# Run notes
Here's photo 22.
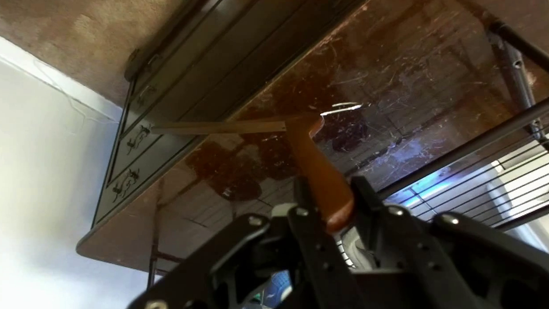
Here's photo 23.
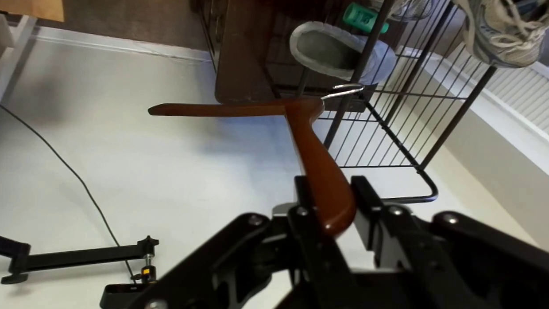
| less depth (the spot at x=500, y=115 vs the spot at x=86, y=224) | The spot at x=86, y=224 |
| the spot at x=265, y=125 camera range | 129.9 centimeters |
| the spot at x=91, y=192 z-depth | 85.6 centimeters |
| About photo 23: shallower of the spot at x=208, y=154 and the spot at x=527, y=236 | The spot at x=208, y=154 |
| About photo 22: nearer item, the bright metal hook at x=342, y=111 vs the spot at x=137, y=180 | The bright metal hook at x=342, y=111 |
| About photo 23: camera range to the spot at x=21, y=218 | 75.4 centimeters |
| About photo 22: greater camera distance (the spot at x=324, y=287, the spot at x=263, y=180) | The spot at x=263, y=180 |
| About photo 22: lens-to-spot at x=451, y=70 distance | 49.0 centimeters |
